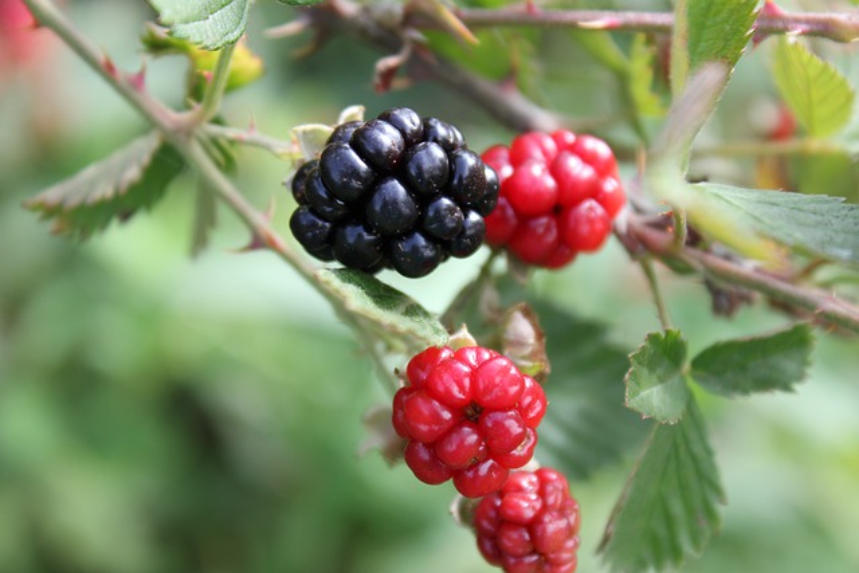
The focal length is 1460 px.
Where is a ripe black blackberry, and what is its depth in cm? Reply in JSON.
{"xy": [392, 196], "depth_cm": 14.8}
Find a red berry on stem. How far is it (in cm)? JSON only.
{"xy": [467, 418], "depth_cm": 14.7}
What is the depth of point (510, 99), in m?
0.20
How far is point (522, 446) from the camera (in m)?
0.15
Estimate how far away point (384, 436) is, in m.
0.17
